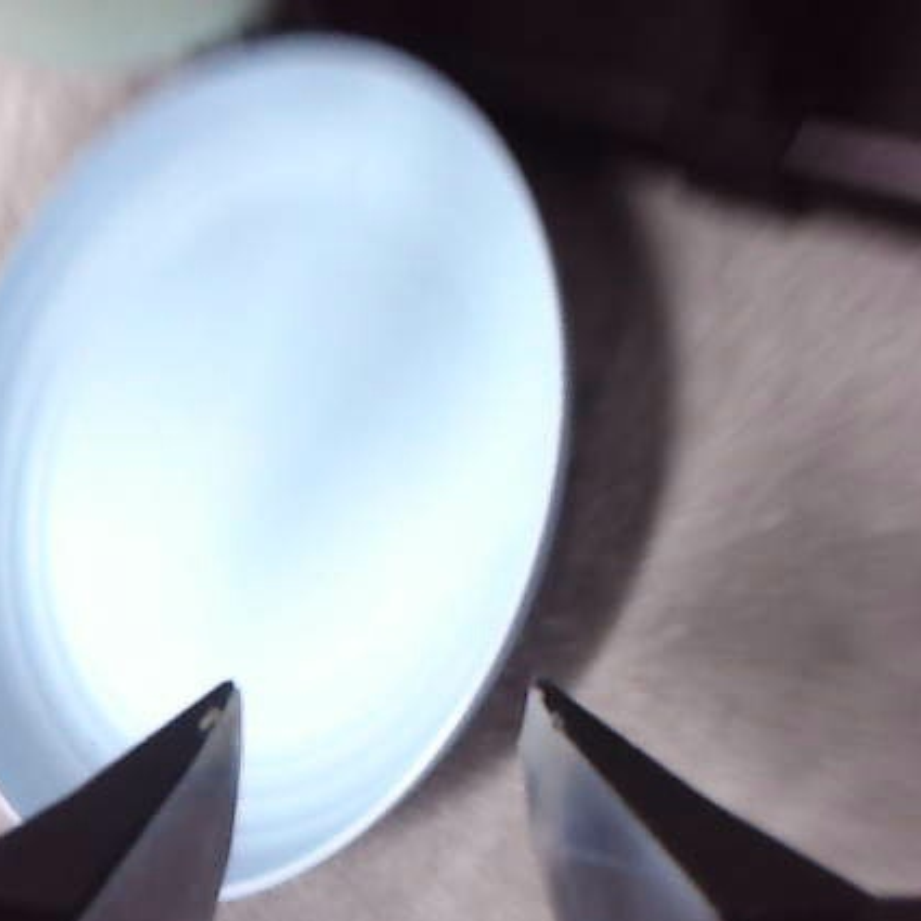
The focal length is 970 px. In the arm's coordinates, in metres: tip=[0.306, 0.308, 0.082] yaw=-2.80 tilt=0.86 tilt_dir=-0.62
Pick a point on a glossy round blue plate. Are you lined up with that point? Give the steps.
Glossy round blue plate: pixel (263, 456)
Spot straight below the gripper: (588, 742)
Offset right in the picture ≈ -0.080 m
Offset up in the picture ≈ 0.074 m
Picture right, in the arm's axes = (cos(yaw), sin(yaw)) = (cos(-2.80), sin(-2.80)) = (-0.942, -0.335)
Picture up, in the arm's axes = (-sin(yaw), cos(yaw)) = (0.335, -0.942)
Move = offset right × picture right + offset up × picture up = -0.080 × (-0.942, -0.335) + 0.074 × (0.335, -0.942) = (0.100, -0.043) m
Target = tip + move = (0.306, 0.308) + (0.100, -0.043) = (0.406, 0.265) m
Distance to move = √(0.100² + (-0.043)²) = 0.109 m
Lined up (within 0.02 m)? 0.109 ≥ 0.02, so no
